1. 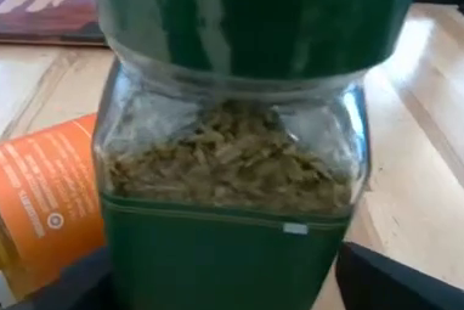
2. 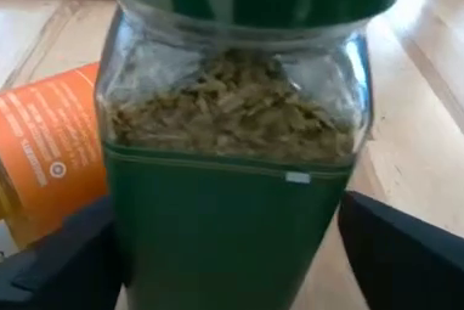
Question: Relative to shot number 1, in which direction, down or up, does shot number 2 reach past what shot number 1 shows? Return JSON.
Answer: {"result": "down"}

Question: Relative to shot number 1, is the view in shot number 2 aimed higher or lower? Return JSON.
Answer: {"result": "lower"}

